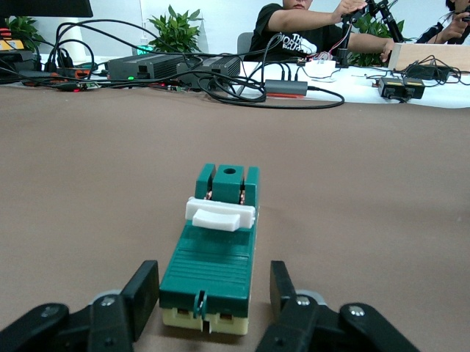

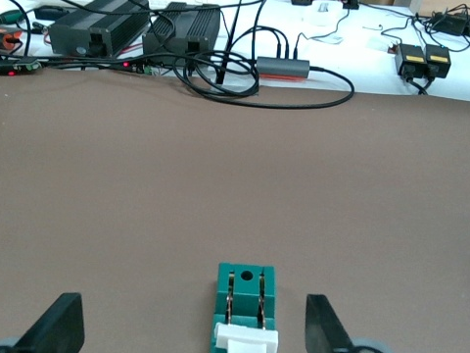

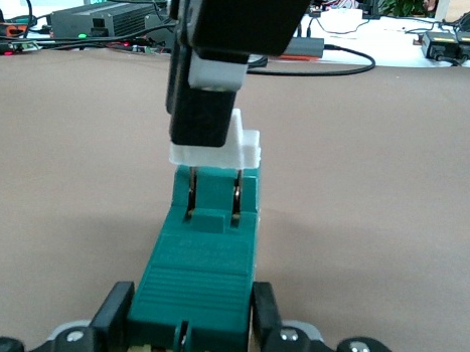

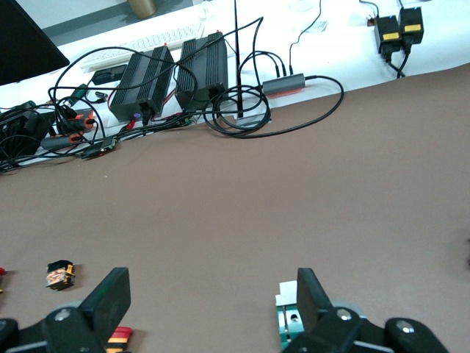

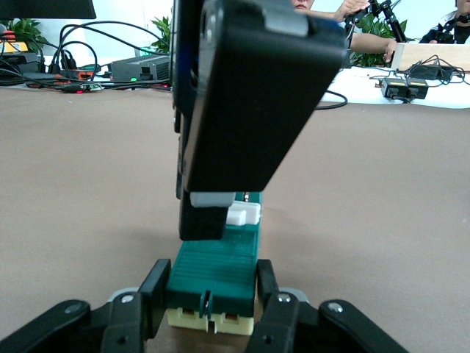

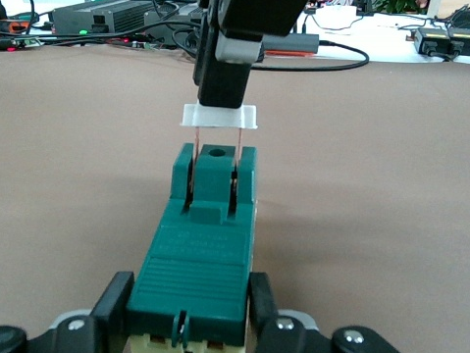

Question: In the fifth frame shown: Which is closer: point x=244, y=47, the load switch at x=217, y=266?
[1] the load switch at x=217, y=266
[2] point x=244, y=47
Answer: 2

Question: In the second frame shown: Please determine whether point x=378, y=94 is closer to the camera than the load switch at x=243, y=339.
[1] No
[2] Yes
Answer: 1

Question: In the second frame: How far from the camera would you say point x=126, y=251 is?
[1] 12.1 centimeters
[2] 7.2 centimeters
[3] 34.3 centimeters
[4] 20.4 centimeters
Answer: 3

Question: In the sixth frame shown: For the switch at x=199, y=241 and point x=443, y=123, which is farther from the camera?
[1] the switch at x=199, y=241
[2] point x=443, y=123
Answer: 2

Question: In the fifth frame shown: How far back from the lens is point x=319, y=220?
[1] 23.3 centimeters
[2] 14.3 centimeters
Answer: 1

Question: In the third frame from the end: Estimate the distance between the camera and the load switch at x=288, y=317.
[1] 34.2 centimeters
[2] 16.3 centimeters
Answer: 1

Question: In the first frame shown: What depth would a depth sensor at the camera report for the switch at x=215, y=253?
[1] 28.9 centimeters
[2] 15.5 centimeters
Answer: 2

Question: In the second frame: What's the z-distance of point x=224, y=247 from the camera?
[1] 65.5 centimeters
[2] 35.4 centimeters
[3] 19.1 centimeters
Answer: 2

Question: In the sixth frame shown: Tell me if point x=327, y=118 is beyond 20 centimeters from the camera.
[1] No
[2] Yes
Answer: 2

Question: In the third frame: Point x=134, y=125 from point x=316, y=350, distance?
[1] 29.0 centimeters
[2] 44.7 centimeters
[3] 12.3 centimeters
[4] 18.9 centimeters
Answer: 1

